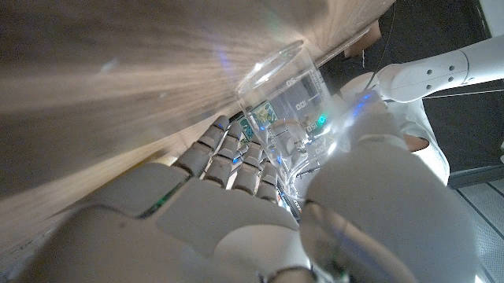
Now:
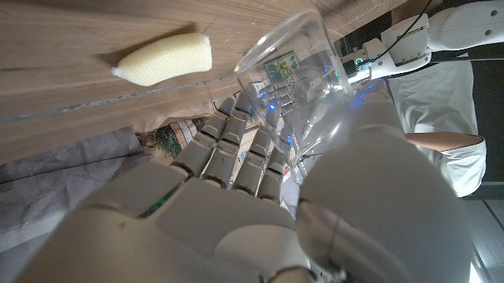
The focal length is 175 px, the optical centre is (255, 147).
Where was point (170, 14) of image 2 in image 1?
[131, 162]
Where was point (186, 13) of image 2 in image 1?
[149, 152]
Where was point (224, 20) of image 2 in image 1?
[191, 132]
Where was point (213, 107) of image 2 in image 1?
hidden
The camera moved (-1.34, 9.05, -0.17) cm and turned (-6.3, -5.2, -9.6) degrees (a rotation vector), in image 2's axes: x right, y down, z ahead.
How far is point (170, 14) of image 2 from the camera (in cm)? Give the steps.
In image 1: (131, 162)
Lens distortion: small, but non-square pixels can throw off triangulation
Depth ≈ 16.0 cm
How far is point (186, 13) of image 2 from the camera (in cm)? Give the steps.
In image 1: (149, 152)
Lens distortion: small, but non-square pixels can throw off triangulation
Depth ≈ 16.8 cm
